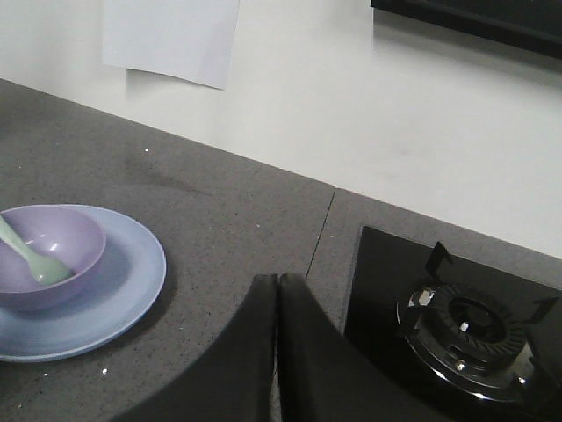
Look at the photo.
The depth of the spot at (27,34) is seventy-eight centimetres.
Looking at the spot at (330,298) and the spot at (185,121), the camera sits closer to the spot at (330,298).
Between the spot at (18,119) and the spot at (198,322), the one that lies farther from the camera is the spot at (18,119).
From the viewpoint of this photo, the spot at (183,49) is seventy centimetres away.
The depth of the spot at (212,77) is seventy-three centimetres.
